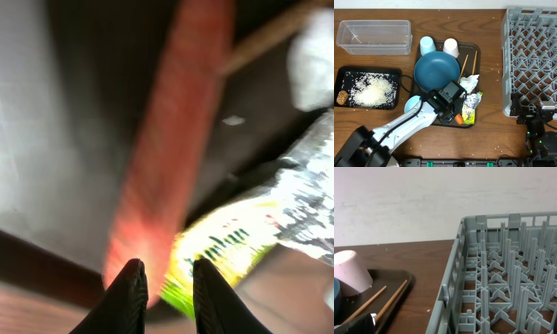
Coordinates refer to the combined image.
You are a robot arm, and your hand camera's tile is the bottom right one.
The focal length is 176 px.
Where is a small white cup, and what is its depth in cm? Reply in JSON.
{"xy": [347, 269], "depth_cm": 35.4}
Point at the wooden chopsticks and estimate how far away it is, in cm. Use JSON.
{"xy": [391, 299], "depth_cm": 35.3}
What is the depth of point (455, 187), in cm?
52.8
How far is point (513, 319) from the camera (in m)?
0.30
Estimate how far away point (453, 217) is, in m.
0.57
